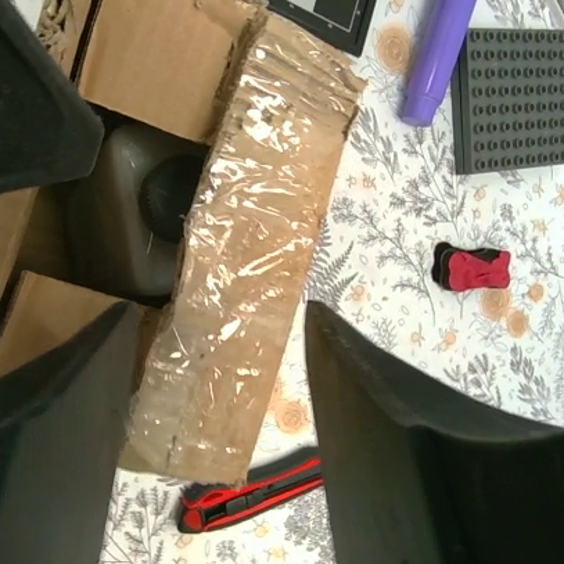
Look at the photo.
Would moving the gripper 8 centimetres in its pointing direction leave it still before the red-and-black cutter? True or false? false
Tell me the along-axis distance from the gripper's tips to the box located at (158, 42). I need it in cm. Roughly 8.7 centimetres ahead of the tips.
Compute the lateral displacement of the box located at (158, 42) from the center of the fingertips. I need it in cm. Around 2.1 centimetres to the left.
